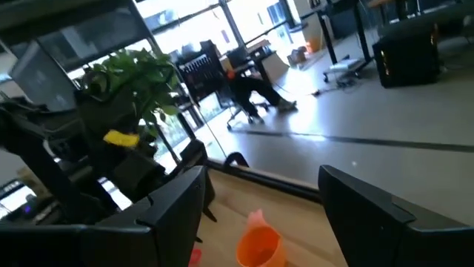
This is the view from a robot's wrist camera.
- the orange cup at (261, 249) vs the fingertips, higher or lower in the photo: lower
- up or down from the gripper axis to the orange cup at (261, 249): down
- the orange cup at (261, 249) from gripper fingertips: 36cm
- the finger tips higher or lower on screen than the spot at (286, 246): higher
